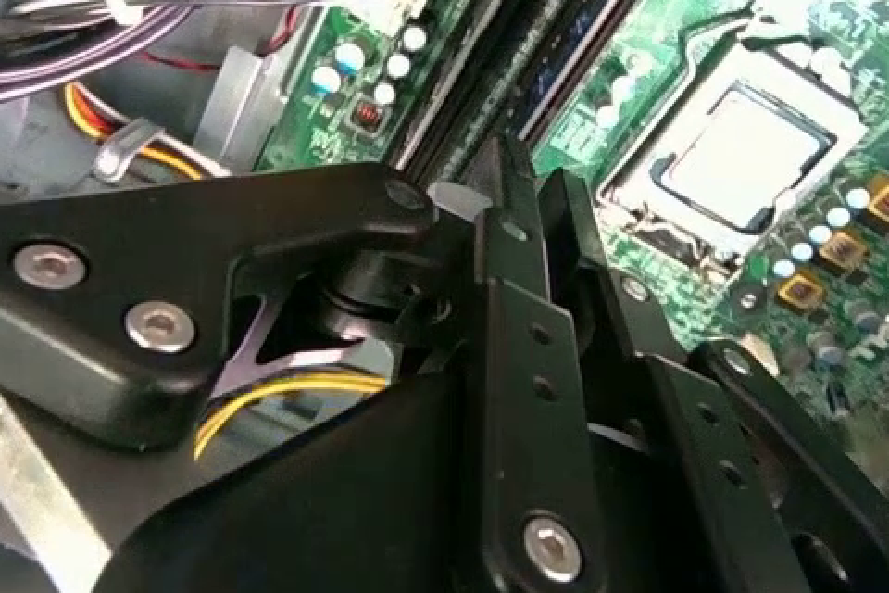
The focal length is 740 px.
width of the processor socket at (752, 132)	0.061 metres
